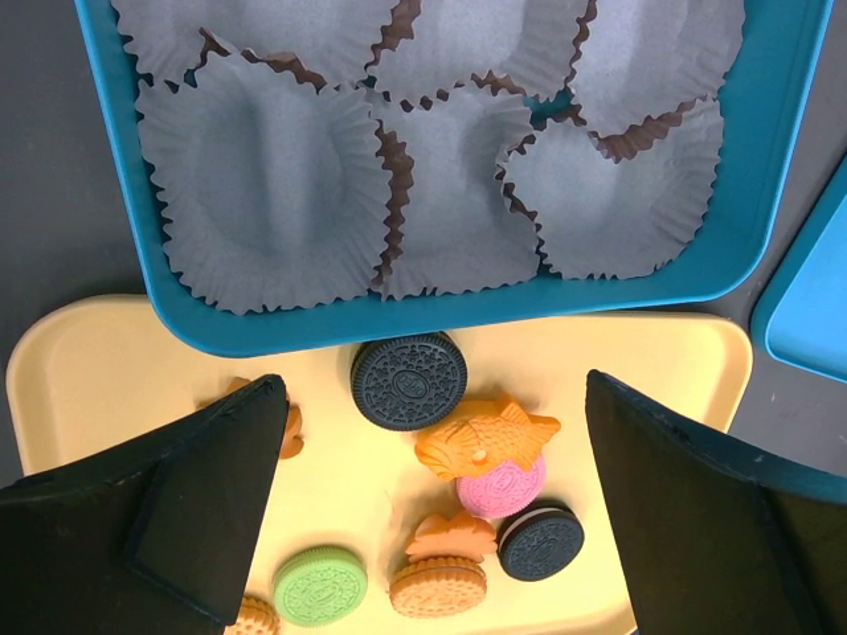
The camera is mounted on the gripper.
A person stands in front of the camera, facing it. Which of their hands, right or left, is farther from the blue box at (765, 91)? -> Right
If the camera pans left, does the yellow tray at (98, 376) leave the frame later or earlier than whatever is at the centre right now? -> Later
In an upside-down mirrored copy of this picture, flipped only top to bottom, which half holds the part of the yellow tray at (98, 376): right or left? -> Left
